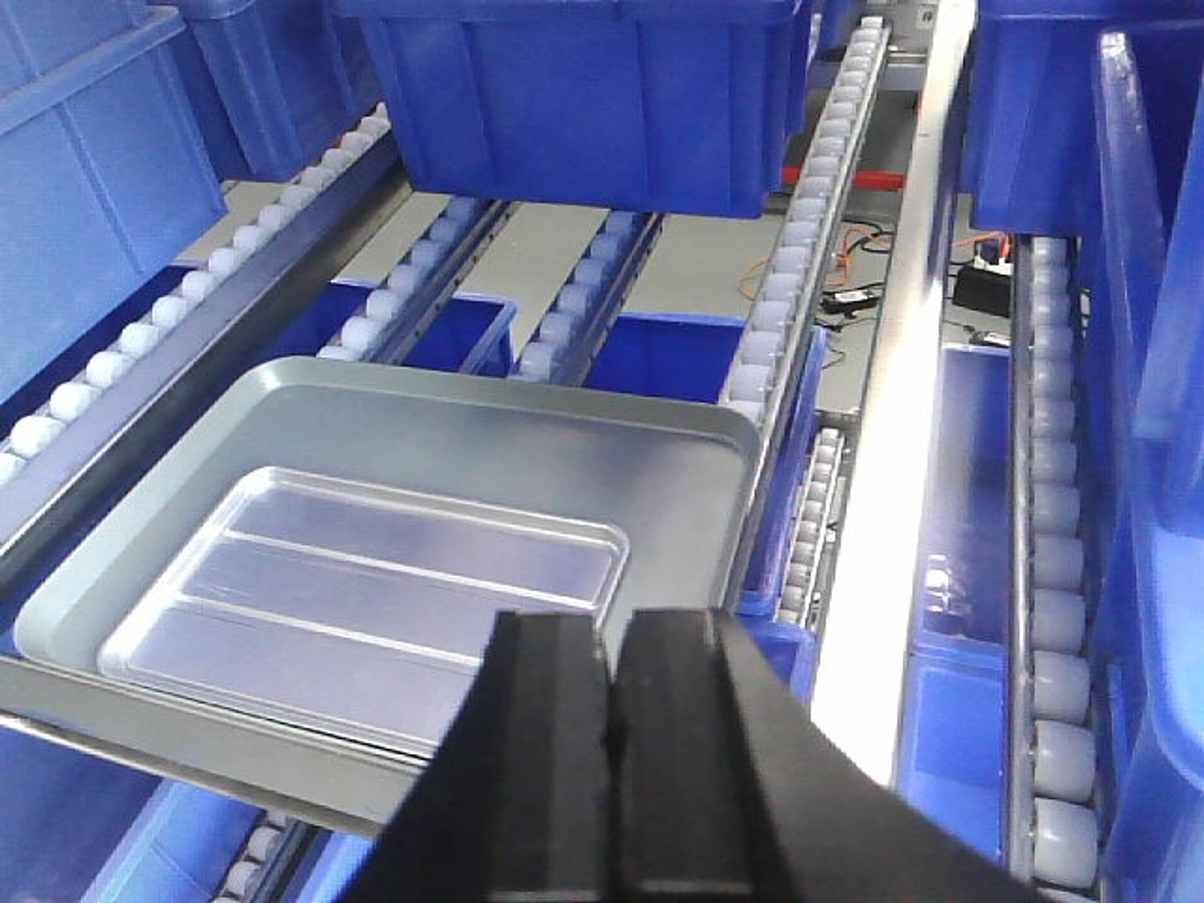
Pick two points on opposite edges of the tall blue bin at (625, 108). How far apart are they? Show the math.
Real span ≈ 30.8 cm
Opposite edges: (390, 108), (789, 108)
Span in pixels = 789 - 390 = 399 px
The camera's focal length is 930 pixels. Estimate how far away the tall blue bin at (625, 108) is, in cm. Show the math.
Distance from the camera = focal length × real span / span in pixels = 930 × 30.8 / 399 = 71.8 cm
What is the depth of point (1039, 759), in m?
0.380
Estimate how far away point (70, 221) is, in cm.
63.6
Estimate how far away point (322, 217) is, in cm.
71.7
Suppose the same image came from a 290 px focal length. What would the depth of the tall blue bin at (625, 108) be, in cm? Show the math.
Distance from the camera = focal length × real span / span in pixels = 290 × 30.8 / 399 = 22.4 cm
